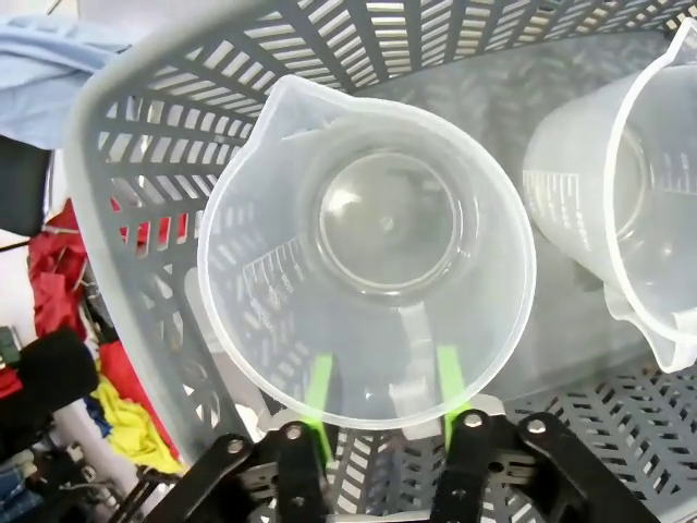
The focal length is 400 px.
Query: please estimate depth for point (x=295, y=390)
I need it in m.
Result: 0.117 m
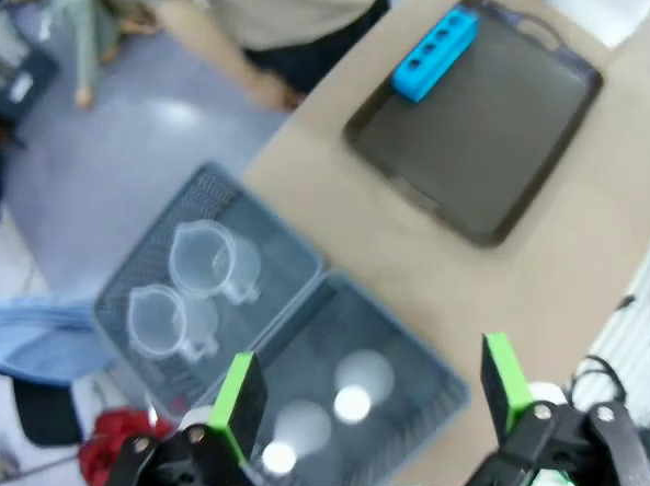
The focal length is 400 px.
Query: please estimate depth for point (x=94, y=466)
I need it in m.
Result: 1.286 m
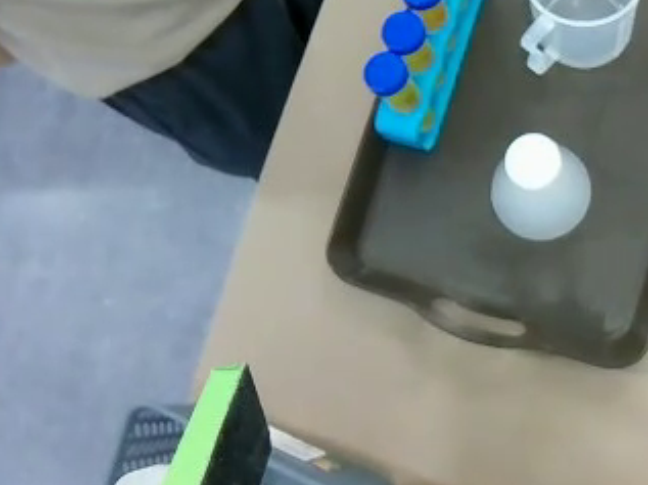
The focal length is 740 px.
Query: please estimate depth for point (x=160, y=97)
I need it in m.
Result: 0.838 m
